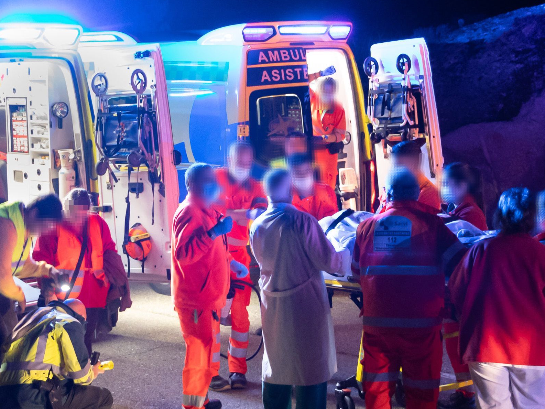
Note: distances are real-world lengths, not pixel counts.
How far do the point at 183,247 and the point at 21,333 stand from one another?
1.11 metres

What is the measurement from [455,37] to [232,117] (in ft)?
37.3

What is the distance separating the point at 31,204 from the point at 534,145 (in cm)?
1168

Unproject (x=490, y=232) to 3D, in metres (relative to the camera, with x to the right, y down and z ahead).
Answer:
(1.24, 0.16, 4.40)

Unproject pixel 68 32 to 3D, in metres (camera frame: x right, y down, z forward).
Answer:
(-1.79, -1.51, 6.71)

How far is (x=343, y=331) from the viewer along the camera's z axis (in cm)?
735

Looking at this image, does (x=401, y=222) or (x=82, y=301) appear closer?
(x=401, y=222)

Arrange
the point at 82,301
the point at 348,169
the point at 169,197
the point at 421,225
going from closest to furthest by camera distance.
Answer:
the point at 421,225 < the point at 82,301 < the point at 169,197 < the point at 348,169

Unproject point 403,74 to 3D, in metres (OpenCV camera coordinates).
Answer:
(1.40, -1.40, 8.34)

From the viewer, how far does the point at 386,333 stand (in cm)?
406

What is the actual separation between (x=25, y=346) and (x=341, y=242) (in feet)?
7.24

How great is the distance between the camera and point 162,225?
7282 mm

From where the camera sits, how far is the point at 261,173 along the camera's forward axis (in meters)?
7.53

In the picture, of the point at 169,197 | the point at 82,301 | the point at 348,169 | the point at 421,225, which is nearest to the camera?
the point at 421,225

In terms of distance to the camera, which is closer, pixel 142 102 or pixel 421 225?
pixel 421 225

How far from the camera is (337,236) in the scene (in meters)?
5.31

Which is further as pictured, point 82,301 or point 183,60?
point 183,60

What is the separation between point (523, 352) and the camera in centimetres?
364

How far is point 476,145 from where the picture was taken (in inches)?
585

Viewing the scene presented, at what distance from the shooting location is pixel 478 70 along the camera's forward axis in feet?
54.5

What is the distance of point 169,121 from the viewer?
7142mm

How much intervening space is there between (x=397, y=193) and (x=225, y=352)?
3.30m

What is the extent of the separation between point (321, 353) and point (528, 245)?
1369 mm
